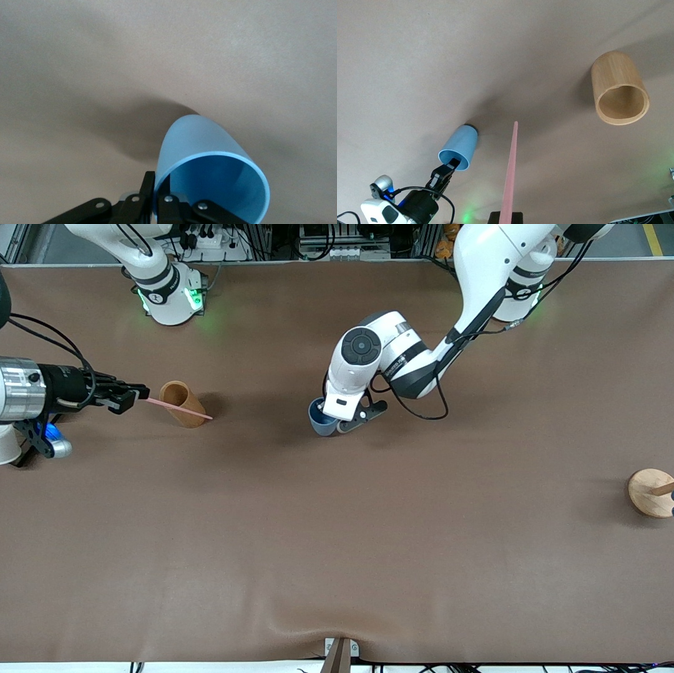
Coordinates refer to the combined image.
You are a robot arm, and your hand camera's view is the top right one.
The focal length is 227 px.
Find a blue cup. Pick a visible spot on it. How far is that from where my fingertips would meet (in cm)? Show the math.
Where the fingertips would meet: at (506, 223), depth ≈ 16.4 cm
Blue cup: at (459, 148), depth ≈ 52.1 cm
Forward = object depth - fingertip depth = 52.1 - 16.4 = 35.7 cm
Right of the fingertips ≈ -13.3 cm
Down from the fingertips ≈ -4.1 cm
Distance = √(forward² + right² + down²) = √(35.7² + (-13.3)² + (-4.1)²) = 38.3 cm
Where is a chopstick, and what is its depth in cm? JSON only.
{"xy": [508, 175], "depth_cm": 19.2}
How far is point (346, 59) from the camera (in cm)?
52.8
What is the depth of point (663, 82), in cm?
45.2
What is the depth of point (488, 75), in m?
0.502
